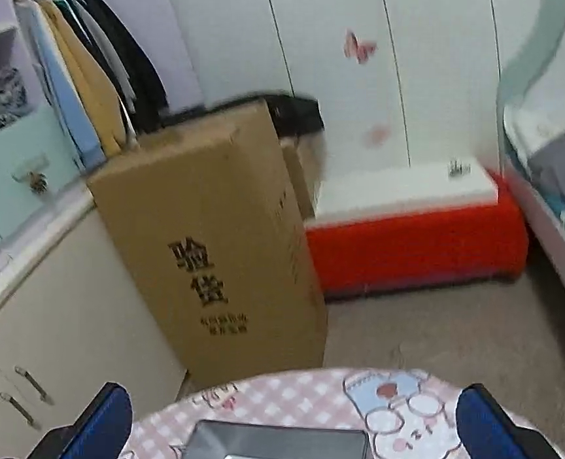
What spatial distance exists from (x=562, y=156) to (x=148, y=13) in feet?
4.881

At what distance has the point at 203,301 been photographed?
3.607 ft

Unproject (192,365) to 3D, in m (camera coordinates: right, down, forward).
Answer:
(-0.300, 0.443, 1.260)

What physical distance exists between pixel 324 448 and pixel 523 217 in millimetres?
1295

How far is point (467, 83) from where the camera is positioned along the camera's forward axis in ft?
4.332

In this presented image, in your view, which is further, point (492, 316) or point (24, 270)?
point (492, 316)

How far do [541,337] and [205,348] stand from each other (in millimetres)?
1099

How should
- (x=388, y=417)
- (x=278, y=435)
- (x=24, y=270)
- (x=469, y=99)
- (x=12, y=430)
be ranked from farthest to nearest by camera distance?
1. (x=469, y=99)
2. (x=24, y=270)
3. (x=12, y=430)
4. (x=388, y=417)
5. (x=278, y=435)

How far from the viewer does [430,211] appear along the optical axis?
4.134ft

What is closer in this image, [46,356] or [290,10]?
[46,356]

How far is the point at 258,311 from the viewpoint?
109.6cm

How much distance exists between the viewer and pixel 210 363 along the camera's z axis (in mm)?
1238

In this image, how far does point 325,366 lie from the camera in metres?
1.284

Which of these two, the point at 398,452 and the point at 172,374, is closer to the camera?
the point at 398,452

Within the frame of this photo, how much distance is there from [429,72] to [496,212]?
0.559 m

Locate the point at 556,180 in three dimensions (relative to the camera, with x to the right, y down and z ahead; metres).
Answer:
(0.818, -0.172, 1.011)

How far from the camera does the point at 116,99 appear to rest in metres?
1.135

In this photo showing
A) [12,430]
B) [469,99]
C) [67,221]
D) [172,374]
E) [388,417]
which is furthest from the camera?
[469,99]

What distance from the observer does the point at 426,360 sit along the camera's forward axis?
3.895ft

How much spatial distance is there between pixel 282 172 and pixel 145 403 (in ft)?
2.592

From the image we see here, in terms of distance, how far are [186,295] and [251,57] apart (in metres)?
0.898

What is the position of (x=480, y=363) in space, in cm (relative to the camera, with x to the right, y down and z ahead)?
(62.3, 40.6, 110.5)

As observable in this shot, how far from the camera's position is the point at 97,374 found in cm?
90.3
